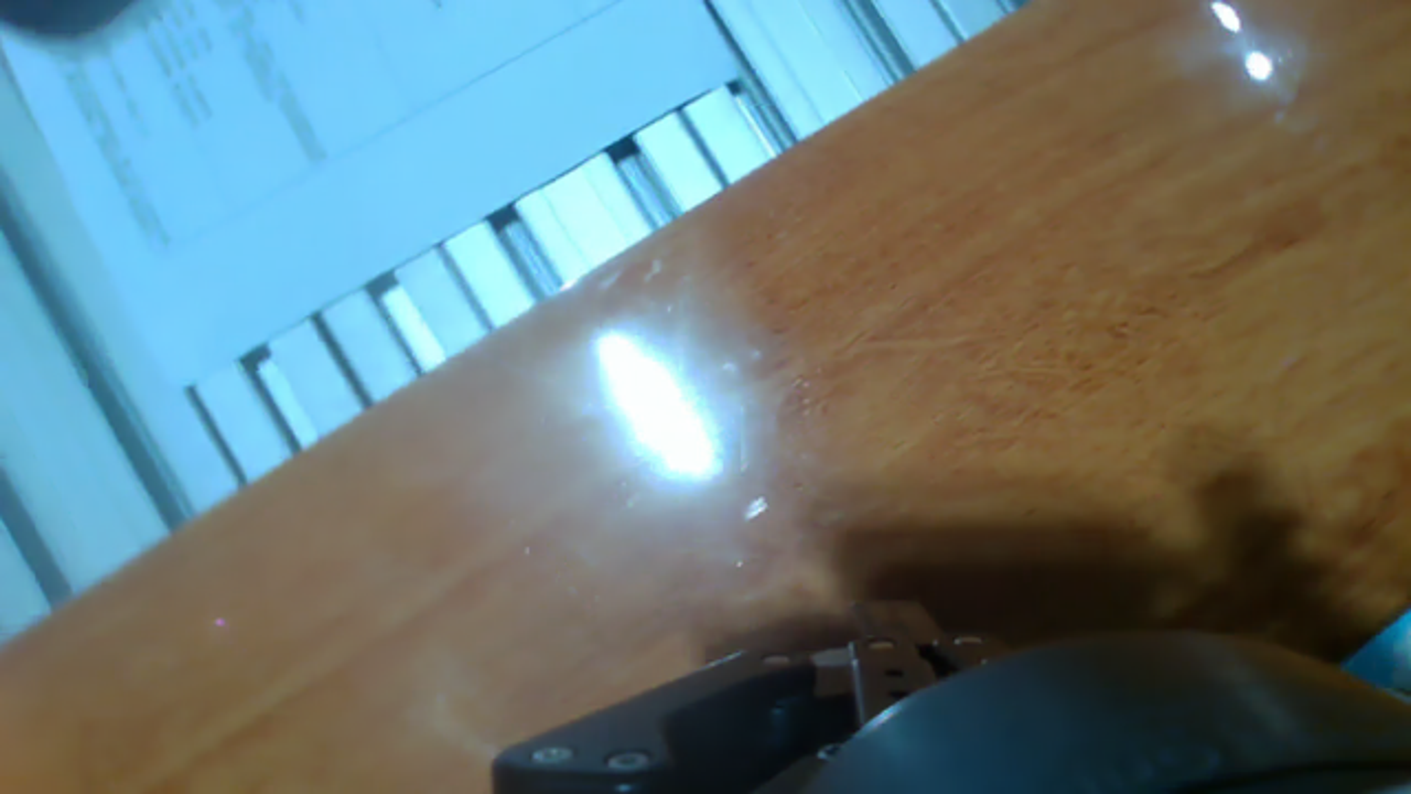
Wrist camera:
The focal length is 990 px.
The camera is 31.8 cm above the tabletop.
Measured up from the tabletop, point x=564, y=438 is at 0.0 cm.
